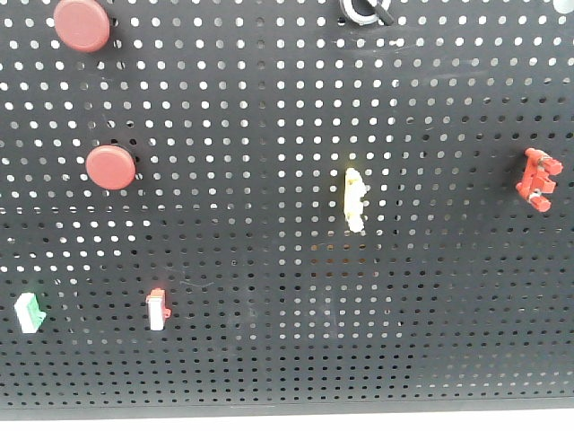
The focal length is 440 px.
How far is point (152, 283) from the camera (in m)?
0.445
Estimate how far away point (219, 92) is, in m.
0.363
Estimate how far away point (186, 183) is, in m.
0.395
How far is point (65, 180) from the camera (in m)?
0.394
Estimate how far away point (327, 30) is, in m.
0.346
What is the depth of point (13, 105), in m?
0.360
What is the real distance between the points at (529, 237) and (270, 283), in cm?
26.1
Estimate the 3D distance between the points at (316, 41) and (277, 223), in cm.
16.5
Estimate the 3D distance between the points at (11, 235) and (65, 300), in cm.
8.3
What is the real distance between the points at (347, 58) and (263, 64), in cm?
6.8
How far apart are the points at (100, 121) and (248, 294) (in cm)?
21.7
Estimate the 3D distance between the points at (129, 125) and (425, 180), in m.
0.266
